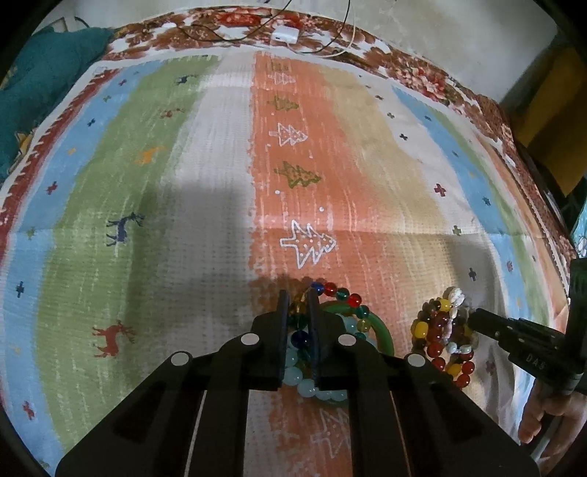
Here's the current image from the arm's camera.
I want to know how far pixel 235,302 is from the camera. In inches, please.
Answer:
~5.3 inches
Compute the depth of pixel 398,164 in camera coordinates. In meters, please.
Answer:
~0.251 meters
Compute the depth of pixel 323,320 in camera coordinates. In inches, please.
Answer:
~3.6 inches
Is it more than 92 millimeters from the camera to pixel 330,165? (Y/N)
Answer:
Y
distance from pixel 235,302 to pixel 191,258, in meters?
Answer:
~0.042 meters
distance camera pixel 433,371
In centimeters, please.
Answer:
~5.6 centimeters
